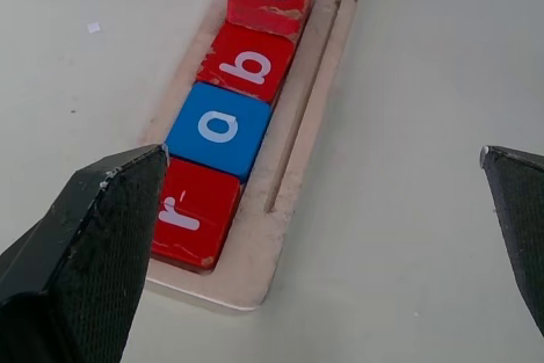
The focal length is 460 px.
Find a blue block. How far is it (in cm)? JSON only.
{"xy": [220, 125], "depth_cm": 16.8}
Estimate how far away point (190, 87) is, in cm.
18.1
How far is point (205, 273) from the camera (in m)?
0.148
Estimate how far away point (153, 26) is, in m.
0.203
